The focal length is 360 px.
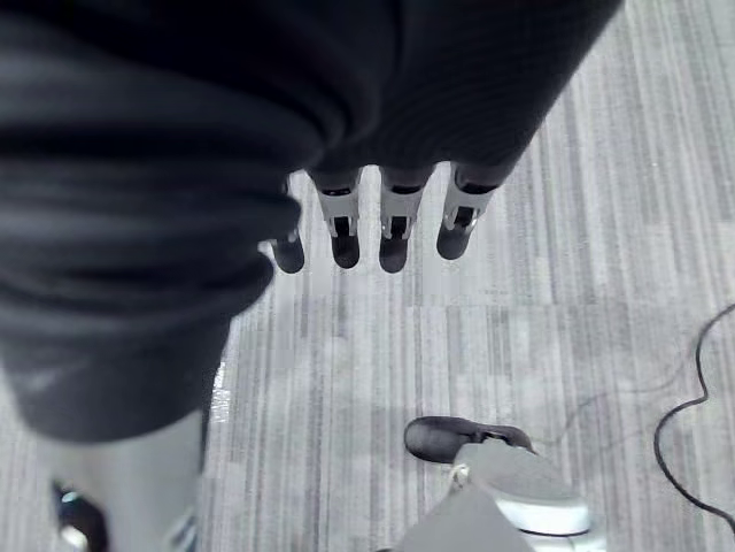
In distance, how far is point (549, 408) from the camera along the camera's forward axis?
0.58m

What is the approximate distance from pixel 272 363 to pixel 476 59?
23.18 inches

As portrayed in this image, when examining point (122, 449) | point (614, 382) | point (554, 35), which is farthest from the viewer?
point (614, 382)

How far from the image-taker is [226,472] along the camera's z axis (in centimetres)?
60.0

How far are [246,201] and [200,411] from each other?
8.5 cm

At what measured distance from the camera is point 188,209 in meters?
0.06

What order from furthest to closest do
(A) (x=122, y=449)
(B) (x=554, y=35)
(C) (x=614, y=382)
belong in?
(C) (x=614, y=382) > (A) (x=122, y=449) > (B) (x=554, y=35)

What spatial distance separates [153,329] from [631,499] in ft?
2.40

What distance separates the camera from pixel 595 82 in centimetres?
64.5

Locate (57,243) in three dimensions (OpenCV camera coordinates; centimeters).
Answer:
(-4.9, -0.8, 6.1)

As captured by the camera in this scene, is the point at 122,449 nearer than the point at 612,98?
Yes

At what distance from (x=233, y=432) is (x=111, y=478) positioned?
0.53 meters

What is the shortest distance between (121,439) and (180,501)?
5.4 centimetres

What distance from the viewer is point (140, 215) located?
0.06 m

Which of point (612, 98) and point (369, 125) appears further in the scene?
point (612, 98)

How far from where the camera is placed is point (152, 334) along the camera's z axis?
2.82 inches

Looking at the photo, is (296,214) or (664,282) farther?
(664,282)

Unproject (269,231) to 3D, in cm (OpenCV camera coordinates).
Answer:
(-1.7, -1.3, 7.8)

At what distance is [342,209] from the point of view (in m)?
0.16

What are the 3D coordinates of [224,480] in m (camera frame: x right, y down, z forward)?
(-0.208, 0.312, 0.599)

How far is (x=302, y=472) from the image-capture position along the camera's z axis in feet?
1.92

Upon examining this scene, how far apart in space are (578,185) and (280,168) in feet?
2.33

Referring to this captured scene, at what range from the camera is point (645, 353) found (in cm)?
57.1
